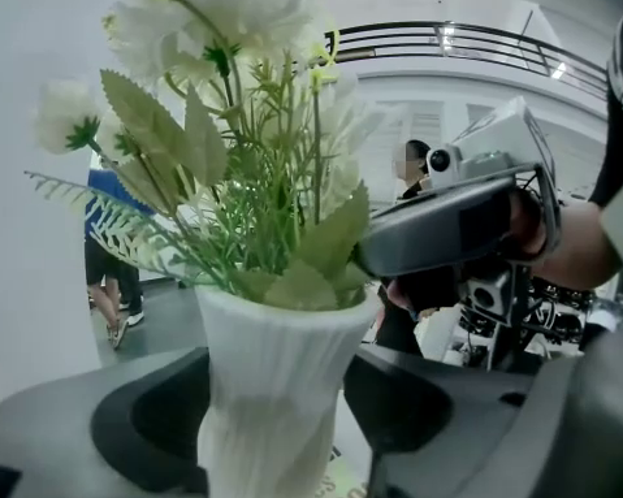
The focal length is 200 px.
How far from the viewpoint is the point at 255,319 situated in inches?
2.16

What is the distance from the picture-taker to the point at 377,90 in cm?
163.7

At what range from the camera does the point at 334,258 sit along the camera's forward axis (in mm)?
74

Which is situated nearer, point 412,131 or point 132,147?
point 132,147

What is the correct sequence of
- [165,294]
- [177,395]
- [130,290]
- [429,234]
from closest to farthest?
[177,395] → [429,234] → [130,290] → [165,294]

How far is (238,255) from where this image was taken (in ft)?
0.230

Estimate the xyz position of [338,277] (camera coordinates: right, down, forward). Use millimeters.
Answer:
(11, 11, 77)

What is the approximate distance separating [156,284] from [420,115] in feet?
13.771

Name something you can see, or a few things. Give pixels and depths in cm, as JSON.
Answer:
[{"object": "vase", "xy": [273, 408], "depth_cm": 6.3}]

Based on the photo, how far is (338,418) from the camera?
0.274 meters

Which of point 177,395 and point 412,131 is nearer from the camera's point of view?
point 177,395

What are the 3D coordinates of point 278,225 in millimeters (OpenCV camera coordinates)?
(-12, -9, 71)

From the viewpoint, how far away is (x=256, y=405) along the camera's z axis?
62mm

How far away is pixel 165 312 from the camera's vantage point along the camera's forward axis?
184.7cm

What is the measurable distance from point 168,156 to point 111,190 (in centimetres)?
177.5

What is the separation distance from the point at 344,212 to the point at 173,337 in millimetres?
2100

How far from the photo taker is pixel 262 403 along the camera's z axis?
0.062 meters

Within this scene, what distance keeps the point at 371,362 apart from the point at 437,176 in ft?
0.479
